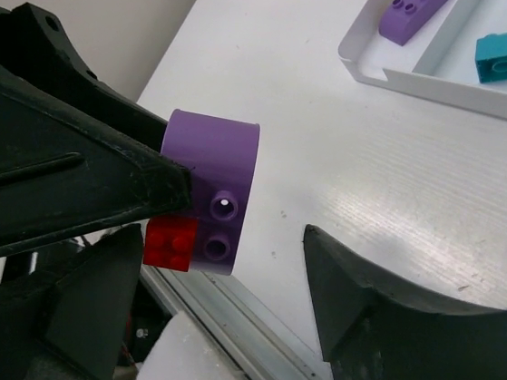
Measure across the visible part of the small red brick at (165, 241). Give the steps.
Actual span: about 1.5 cm
Edges: (145, 239), (192, 245)
Span in the image = sqrt((192 - 145)^2 + (245 - 239)^2) = 47 px
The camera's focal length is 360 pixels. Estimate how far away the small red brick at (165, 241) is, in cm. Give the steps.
Distance from the camera = focal length * actual span / span in the image = 360 * 1.5 / 47 = 11.5 cm
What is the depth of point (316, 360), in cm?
29.7
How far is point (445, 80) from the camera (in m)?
0.268
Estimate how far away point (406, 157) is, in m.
0.302
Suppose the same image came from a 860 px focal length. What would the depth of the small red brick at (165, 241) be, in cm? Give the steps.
Distance from the camera = focal length * actual span / span in the image = 860 * 1.5 / 47 = 27.4 cm
